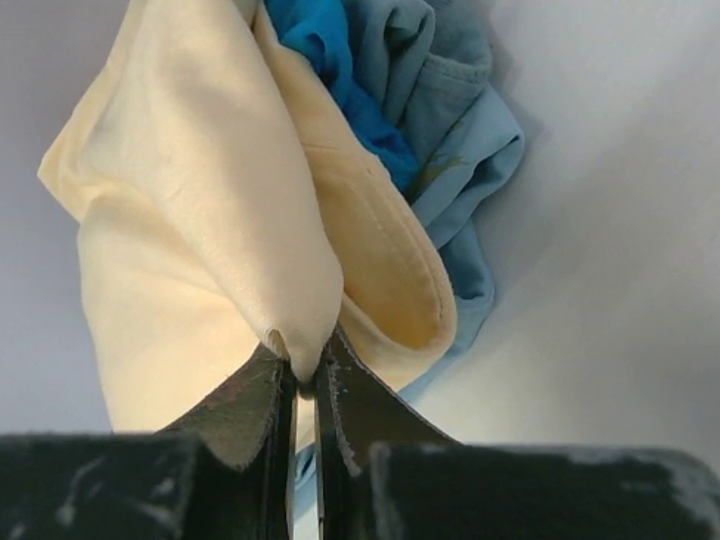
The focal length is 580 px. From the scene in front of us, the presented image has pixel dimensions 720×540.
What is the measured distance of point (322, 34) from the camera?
0.520ft

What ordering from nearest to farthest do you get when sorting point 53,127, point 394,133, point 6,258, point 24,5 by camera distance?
1. point 394,133
2. point 24,5
3. point 53,127
4. point 6,258

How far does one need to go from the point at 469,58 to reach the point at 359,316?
0.08m

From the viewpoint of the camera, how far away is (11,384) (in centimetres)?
52.7

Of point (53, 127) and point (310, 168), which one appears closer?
point (310, 168)

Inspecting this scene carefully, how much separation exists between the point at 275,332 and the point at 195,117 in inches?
2.56

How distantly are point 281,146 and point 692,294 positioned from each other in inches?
3.81

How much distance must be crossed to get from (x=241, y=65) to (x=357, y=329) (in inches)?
3.07

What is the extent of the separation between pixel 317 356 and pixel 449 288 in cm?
5.4

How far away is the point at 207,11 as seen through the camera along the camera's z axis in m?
0.16

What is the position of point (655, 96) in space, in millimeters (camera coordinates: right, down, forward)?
(64, -38, 127)

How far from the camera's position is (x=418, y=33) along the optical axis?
0.532ft

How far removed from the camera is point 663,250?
0.12 m

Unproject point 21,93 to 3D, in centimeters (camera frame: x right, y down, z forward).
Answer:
(-21.7, -11.3, 35.1)

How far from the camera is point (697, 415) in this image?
0.375 ft

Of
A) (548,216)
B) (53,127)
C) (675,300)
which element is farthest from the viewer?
(53,127)

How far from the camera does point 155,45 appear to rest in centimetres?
16.5

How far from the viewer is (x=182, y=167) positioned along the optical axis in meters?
0.14

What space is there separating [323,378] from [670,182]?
0.08 metres

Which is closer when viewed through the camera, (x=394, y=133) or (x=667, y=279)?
(x=667, y=279)

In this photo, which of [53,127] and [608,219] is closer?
[608,219]

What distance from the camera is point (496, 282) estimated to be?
16.4 centimetres

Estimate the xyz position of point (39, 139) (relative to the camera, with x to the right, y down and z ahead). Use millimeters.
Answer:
(-218, -89, 375)
